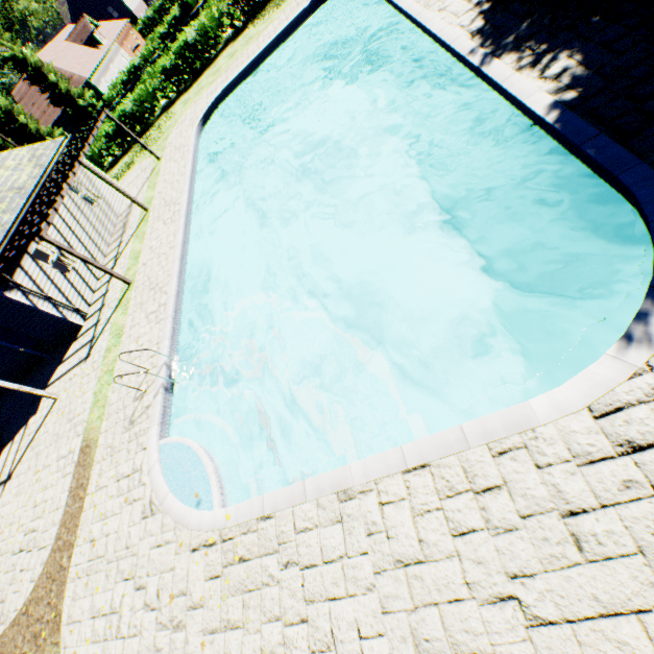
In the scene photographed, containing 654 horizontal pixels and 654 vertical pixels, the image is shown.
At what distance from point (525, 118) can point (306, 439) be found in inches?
298

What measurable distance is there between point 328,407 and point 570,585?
4602 mm

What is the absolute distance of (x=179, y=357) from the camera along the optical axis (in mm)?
9556

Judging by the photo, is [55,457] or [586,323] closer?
[586,323]

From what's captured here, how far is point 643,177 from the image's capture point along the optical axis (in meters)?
4.27

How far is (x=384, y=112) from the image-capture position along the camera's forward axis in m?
13.1

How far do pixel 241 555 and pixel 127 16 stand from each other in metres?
82.1

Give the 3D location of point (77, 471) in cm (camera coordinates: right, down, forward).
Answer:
(-683, 398, 917)

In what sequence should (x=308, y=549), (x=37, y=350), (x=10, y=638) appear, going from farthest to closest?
(x=37, y=350) → (x=10, y=638) → (x=308, y=549)

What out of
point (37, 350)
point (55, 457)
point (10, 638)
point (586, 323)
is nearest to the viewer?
point (586, 323)

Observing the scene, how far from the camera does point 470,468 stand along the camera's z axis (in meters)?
4.00

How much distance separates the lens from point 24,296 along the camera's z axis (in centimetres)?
1255

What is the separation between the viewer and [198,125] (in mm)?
17306

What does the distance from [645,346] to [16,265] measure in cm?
1803

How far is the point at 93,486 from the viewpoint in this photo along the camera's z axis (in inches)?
331

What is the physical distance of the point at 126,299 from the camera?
12552 mm

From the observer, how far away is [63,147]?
16.8 m

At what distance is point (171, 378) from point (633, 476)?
8.94 meters

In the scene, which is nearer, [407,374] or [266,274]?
[407,374]

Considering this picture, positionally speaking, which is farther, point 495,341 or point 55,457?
point 55,457

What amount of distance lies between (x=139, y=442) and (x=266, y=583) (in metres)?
5.03

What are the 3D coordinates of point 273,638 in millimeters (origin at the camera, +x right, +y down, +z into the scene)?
(-707, 4155, 4428)

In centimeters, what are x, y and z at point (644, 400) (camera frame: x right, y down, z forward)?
(325, 75, 340)
